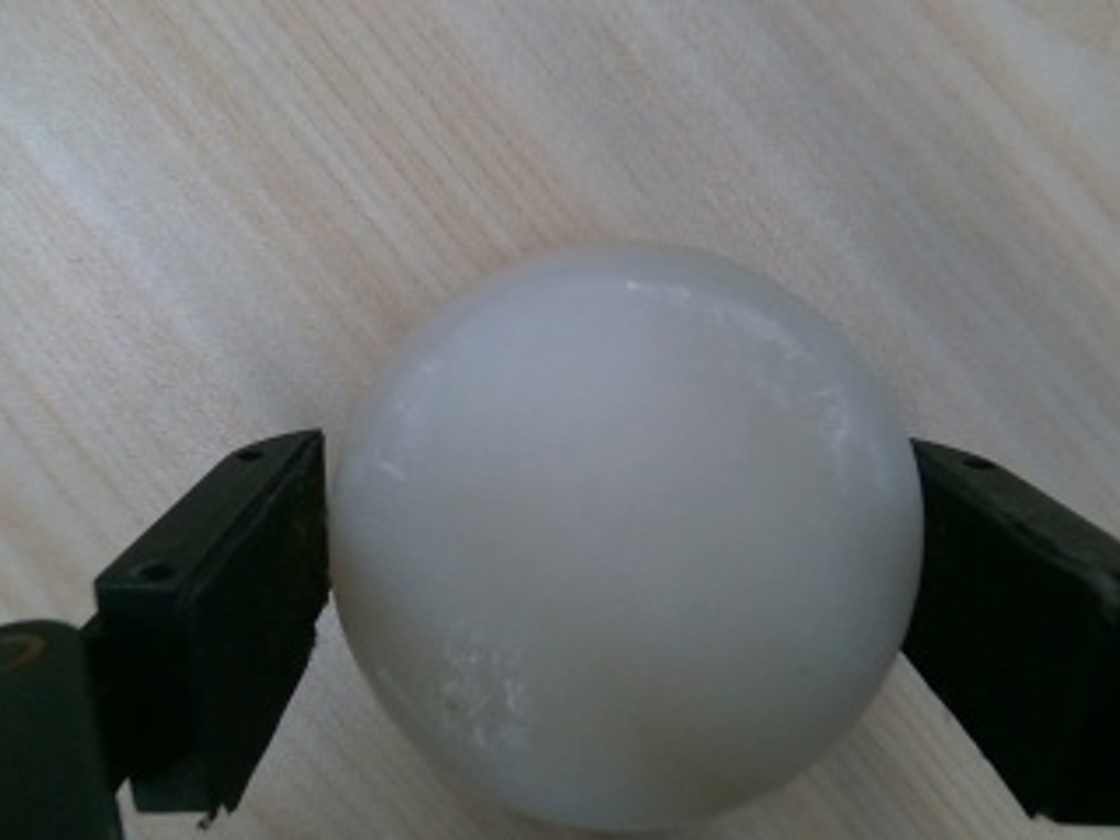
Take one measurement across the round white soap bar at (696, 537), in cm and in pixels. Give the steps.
Actual size ≈ 5.7 cm
Opposite edges: (334, 537), (918, 537)
Size in pixels = 918 − 334 = 584 px
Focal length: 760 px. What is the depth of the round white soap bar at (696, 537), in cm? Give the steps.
Depth = focal length × actual size / size in pixels = 760 × 5.7 / 584 = 7.4 cm
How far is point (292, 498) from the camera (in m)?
0.082
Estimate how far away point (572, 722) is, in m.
0.080
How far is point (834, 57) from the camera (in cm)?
10.8
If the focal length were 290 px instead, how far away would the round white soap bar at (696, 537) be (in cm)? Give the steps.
Depth = focal length × actual size / size in pixels = 290 × 5.7 / 584 = 2.8 cm
